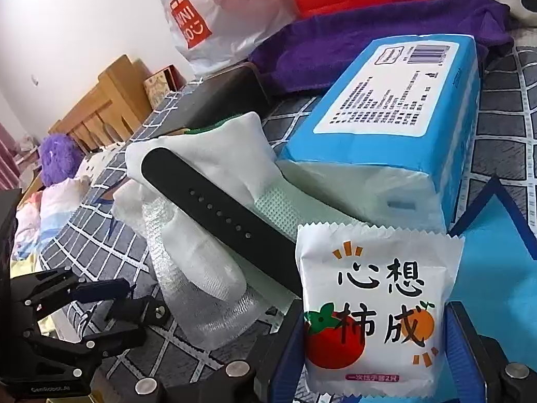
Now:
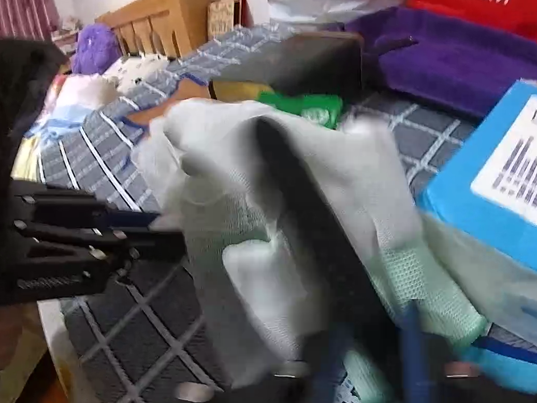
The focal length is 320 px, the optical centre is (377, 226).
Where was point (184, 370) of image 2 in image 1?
[174, 349]
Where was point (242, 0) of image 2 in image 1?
[170, 67]
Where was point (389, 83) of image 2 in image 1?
[286, 89]
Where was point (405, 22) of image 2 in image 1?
[302, 33]
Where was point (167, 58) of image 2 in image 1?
[124, 142]
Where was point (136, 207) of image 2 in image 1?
[126, 257]
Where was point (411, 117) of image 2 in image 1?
[310, 108]
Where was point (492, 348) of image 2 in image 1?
hidden
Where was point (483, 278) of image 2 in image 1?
[346, 192]
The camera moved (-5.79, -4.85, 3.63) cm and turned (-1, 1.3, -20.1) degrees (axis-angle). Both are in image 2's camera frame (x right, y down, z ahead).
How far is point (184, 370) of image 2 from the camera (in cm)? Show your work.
In image 1: (174, 349)
Lens distortion: too large to triangulate
Estimated depth ≈ 13.3 cm
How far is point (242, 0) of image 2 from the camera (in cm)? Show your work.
In image 1: (170, 67)
Lens distortion: too large to triangulate
Estimated depth ≈ 67.0 cm
